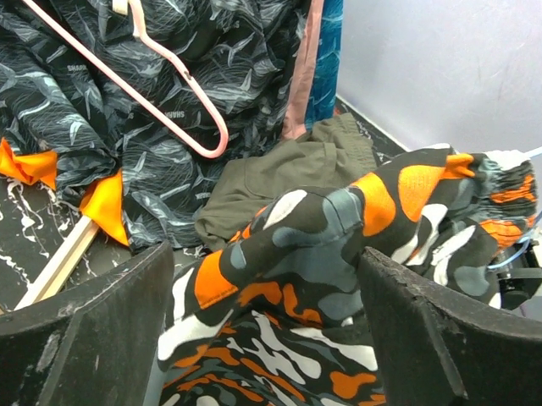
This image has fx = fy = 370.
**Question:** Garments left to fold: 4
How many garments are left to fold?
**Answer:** 4 garments

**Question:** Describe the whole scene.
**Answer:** A gripper's dark fingers reach in from the bottom toward a garment with an orange, grey, white and black camouflage pattern. Behind it are an olive-green cloth, a dark patterned fabric and a pink hanger. A plain pale surface fills the upper right.

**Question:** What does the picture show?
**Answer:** Two dark gripper fingers are at a piece of camouflage-patterned fabric, with other cloth and a pink hanger nearby.

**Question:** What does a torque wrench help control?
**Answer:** How tightly a bolt is turned

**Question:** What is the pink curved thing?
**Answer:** It is a clothes hanger.

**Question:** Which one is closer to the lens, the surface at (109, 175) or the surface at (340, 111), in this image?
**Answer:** the surface at (109, 175)

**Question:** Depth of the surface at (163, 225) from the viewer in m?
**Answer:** 0.533 m

